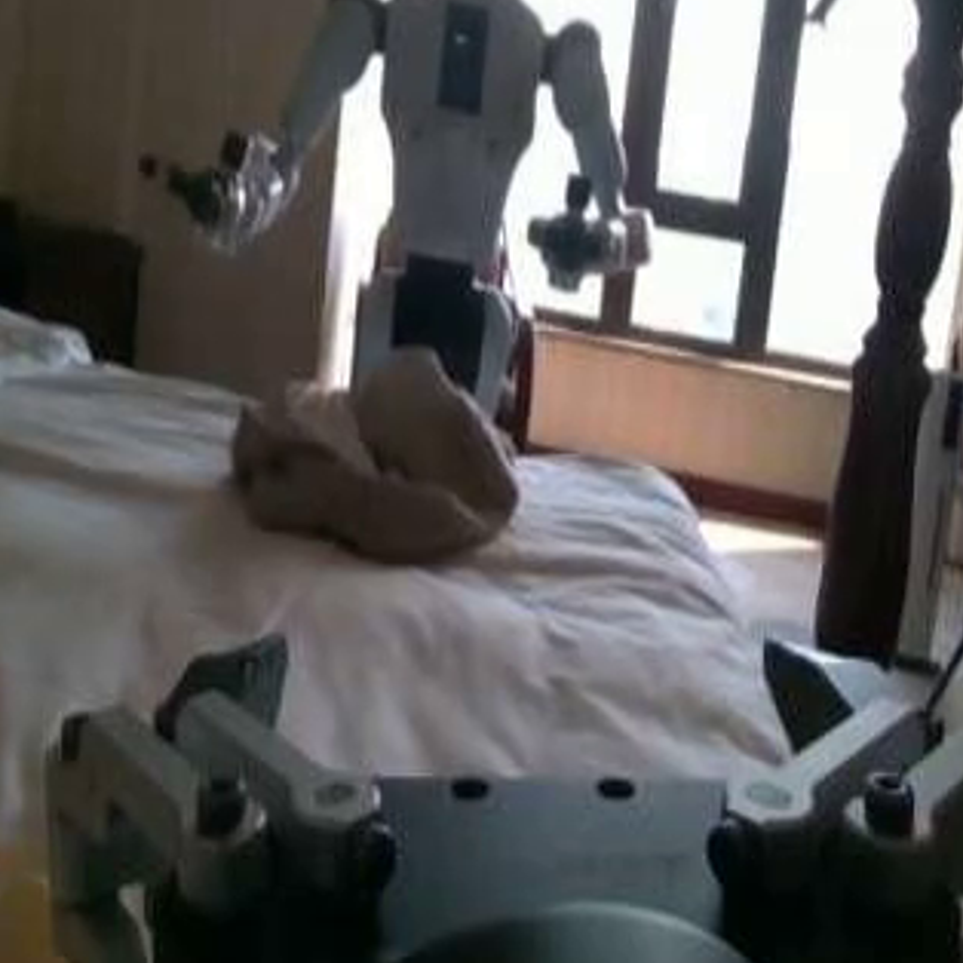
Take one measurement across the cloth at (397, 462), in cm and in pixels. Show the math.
Actual size ≈ 29.9 cm
Edges: (249, 512), (494, 430)
Size in the image = √((494 - 249)² + (512 - 430)²) = 258 px
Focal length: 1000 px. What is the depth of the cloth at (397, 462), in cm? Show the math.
Distance = focal length · actual size / size in the image = 1000 · 29.9 / 258 = 115.9 cm
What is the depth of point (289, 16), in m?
3.418
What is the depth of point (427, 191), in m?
1.782
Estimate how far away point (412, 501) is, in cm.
106.3
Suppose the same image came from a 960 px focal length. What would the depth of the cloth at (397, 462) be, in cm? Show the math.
Distance = focal length · actual size / size in the image = 960 · 29.9 / 258 = 111.3 cm
